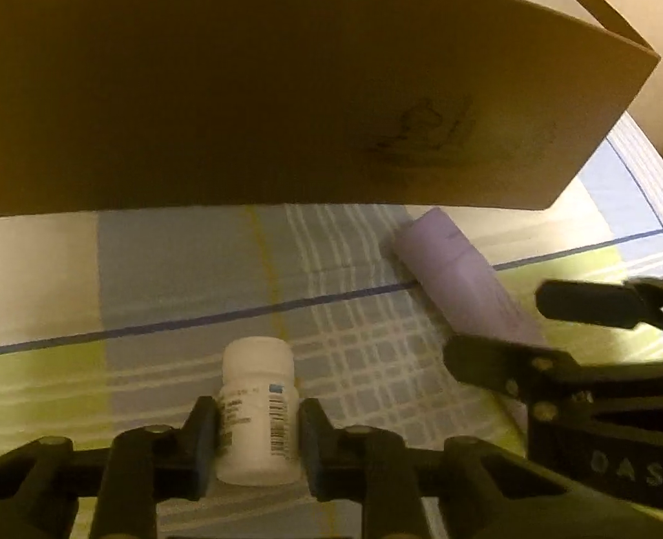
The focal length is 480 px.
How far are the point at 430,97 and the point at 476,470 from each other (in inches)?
5.47

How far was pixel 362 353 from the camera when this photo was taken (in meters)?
0.190

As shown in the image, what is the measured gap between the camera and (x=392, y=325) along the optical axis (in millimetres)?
201

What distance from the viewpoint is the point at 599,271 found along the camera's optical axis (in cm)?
25.3

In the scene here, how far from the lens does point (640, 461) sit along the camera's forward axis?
9.1 centimetres

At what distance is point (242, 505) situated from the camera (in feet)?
0.487

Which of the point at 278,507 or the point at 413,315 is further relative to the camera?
the point at 413,315

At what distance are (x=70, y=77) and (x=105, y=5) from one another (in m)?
0.031

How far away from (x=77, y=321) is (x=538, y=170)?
0.739 feet

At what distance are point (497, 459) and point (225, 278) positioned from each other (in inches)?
5.34

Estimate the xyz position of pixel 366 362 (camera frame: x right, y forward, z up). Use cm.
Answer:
(1.4, 18.9, -3.6)

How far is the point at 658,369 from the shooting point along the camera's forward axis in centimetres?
11.5

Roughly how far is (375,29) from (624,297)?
0.144 m

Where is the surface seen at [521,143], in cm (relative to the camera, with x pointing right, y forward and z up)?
(9.0, 20.9, 5.9)

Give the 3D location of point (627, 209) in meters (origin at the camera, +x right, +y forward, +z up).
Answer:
(0.212, 0.295, 0.044)

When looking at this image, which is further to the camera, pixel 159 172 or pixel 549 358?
pixel 159 172

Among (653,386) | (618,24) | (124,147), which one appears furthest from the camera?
(618,24)

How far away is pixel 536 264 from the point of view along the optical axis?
24.1cm

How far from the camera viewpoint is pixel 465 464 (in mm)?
85

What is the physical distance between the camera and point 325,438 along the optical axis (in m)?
0.108

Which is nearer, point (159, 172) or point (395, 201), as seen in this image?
point (159, 172)

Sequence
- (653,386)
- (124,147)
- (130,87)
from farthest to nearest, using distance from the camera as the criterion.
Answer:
(124,147), (130,87), (653,386)

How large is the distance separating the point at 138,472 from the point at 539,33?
0.185 m
